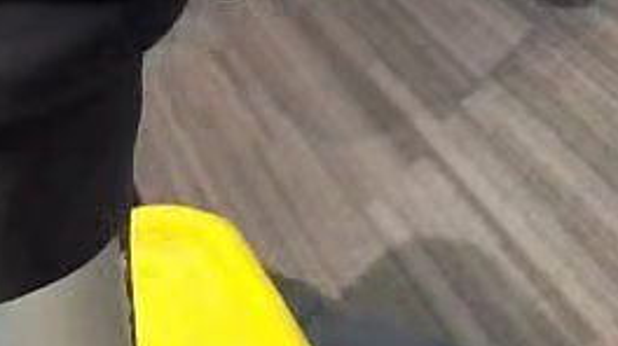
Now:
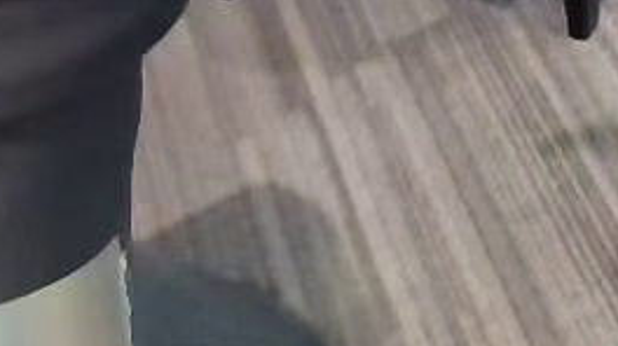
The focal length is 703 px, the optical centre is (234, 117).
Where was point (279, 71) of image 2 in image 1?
[389, 130]
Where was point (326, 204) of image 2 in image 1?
[475, 235]
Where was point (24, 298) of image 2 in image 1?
on the gripper
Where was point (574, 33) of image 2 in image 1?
out of view
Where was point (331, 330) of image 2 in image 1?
out of view
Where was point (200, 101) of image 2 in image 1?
[322, 181]
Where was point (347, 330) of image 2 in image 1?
out of view
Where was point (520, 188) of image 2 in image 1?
out of view
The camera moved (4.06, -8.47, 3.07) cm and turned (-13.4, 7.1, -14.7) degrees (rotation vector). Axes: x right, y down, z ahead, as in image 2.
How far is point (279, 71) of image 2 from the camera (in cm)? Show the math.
Match in image 1: (389, 130)
Lens distortion: small
Without the rotation = (389, 130) rotated by (13.4, -7.1, 14.7) degrees = (315, -6)
Parallax in y = -6 − 71 = -77 px
Pixels from centre = -6 − 117 = -123 px
Depth = (focal length × move down − pixels from centre × move ahead) / parallax = (703 × (-8.47) − (-123) × 3.07) / (-77) = (-5954.41 − (-377.61)) / (-77) = -5576.8 / (-77) = 72.4 cm
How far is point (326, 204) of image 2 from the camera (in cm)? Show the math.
Match in image 1: (475, 235)
Lens distortion: small
Without the rotation = (475, 235) rotated by (13.4, -7.1, 14.7) degrees = (363, 113)
Parallax in y = 113 − 204 = -91 px
Pixels from centre = 113 − 117 = -4 px
Depth = (focal length × move down − pixels from centre × move ahead) / parallax = (703 × (-8.47) − (-4) × 3.07) / (-91) = (-5954.41 − (-12.28)) / (-91) = -5942.13 / (-91) = 65.3 cm
